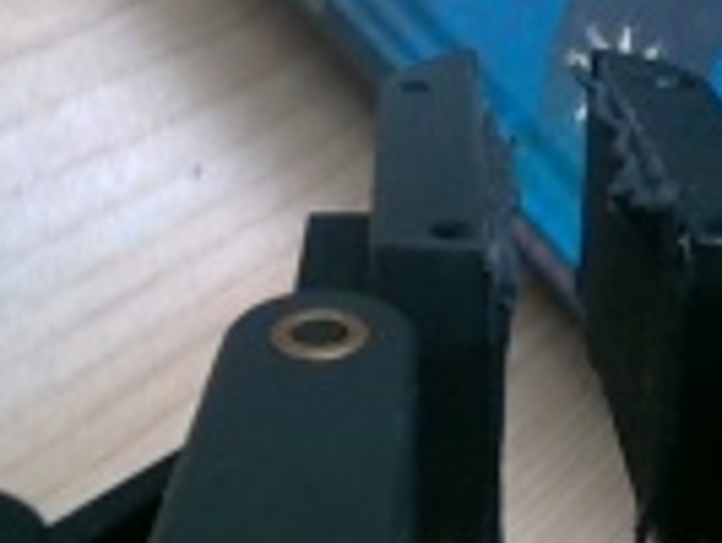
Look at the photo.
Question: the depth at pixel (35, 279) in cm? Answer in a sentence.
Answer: In camera coordinates, pixel (35, 279) has a depth of 16.2 cm.

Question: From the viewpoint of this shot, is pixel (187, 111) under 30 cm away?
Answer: Yep

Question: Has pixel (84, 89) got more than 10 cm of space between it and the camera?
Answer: Yep

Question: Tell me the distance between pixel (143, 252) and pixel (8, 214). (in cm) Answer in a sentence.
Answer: Between pixel (143, 252) and pixel (8, 214), the distance is 1.9 cm.

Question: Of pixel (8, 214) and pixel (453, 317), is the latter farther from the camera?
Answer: Nope

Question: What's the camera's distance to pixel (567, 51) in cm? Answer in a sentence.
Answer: The depth at pixel (567, 51) is 16.4 cm.

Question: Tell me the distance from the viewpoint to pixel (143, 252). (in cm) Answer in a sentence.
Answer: The depth at pixel (143, 252) is 16.7 cm.

